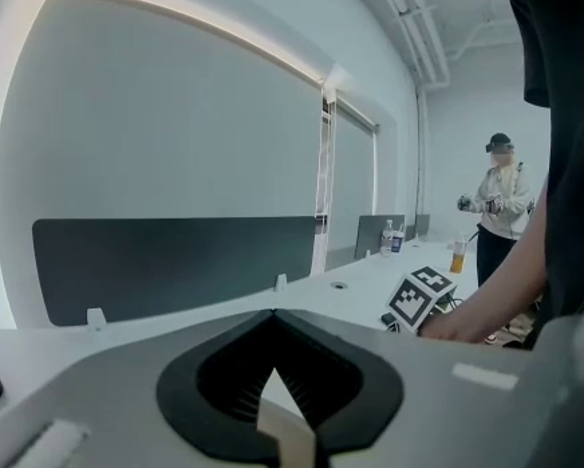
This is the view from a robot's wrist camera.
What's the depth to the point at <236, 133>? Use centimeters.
It's 67.6 cm away.
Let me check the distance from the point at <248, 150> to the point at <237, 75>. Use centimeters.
Around 30.6 cm, point to point.
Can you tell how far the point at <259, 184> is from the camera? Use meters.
I'd say 0.787 m.
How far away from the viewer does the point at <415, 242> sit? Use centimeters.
It's about 178.0 cm away.
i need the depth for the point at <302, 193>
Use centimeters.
I'd estimate 97.8 cm.
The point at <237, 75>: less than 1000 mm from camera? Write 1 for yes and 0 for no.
1
